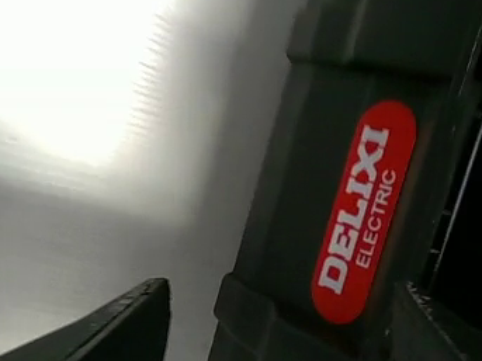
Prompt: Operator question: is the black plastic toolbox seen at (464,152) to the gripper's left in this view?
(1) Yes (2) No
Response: (2)

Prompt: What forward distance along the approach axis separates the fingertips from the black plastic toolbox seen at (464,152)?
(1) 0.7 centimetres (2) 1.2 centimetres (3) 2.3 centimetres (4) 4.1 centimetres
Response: (4)

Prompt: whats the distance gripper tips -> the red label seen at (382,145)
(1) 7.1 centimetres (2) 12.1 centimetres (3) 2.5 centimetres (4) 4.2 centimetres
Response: (1)

